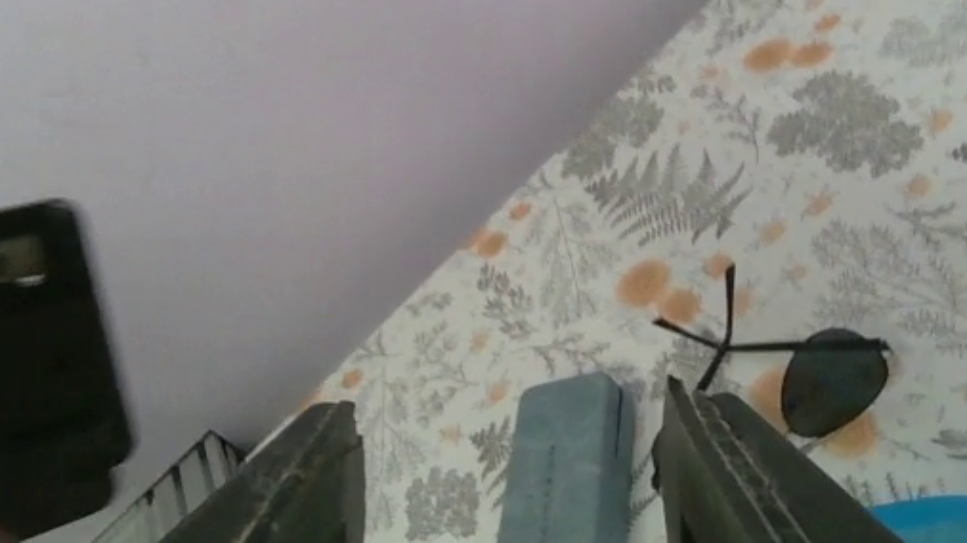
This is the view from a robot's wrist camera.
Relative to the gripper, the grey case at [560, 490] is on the right.
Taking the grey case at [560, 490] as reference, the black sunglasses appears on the right side in the photo.
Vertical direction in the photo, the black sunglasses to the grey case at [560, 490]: down.
